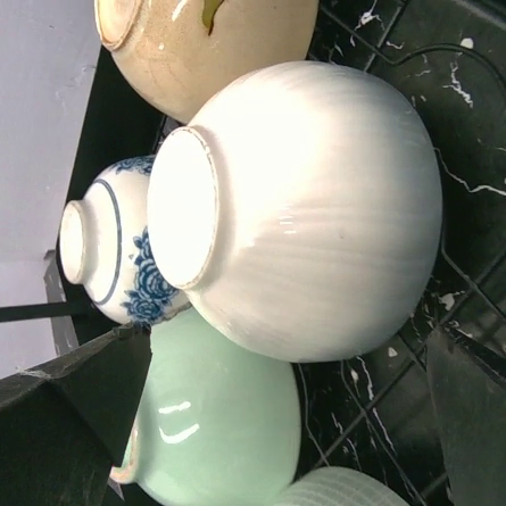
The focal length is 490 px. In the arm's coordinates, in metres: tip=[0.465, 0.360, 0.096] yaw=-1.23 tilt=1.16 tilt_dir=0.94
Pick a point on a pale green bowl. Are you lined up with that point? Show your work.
Pale green bowl: pixel (214, 442)
Going straight down, the gripper lands at: (318, 332)
Gap right in the image ≈ -0.068 m
Gap up in the image ≈ -0.053 m
Image right, in the arm's axes = (cos(yaw), sin(yaw)) = (cos(-1.23), sin(-1.23)) = (0.334, -0.942)
Image up, in the arm's axes = (-sin(yaw), cos(yaw)) = (0.942, 0.334)
Move = gap right × image right + gap up × image up = -0.068 × (0.334, -0.942) + (-0.053) × (0.942, 0.334) = (-0.073, 0.046) m
Goal = tip + move = (0.465, 0.360) + (-0.073, 0.046) = (0.392, 0.406) m
Distance to move = √((-0.073)² + 0.046²) = 0.086 m
Lined up (within 0.02 m)? 0.086 ≥ 0.02, so no
